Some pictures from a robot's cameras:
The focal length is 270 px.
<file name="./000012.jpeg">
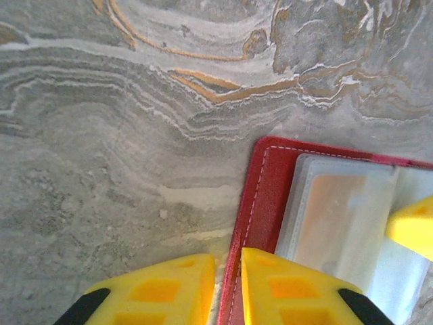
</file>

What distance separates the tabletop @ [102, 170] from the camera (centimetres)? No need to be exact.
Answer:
Roughly 7 cm
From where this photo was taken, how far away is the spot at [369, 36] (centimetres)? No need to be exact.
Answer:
Roughly 10 cm
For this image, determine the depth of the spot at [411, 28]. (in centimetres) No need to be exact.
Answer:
Roughly 11 cm
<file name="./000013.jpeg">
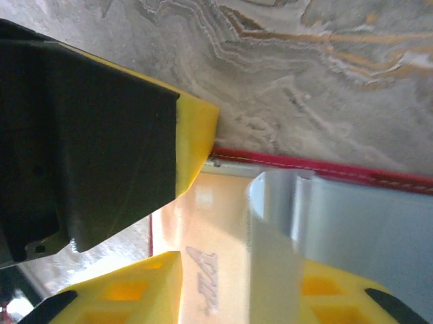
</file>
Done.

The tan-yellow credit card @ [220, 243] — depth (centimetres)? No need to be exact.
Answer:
Roughly 13 cm
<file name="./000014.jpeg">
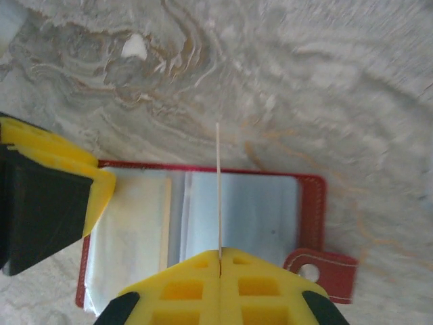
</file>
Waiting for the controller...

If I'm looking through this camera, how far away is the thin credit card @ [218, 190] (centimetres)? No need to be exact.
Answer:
Roughly 15 cm
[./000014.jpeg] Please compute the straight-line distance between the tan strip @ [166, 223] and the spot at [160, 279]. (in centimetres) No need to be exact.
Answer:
Roughly 9 cm
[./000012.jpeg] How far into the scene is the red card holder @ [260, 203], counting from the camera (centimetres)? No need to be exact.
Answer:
Roughly 9 cm
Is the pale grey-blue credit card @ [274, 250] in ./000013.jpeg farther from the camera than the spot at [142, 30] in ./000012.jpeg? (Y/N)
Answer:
Y
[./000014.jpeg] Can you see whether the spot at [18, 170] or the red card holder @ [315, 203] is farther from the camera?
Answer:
The red card holder @ [315, 203]
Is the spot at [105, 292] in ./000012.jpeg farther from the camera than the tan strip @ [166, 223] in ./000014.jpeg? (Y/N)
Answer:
N
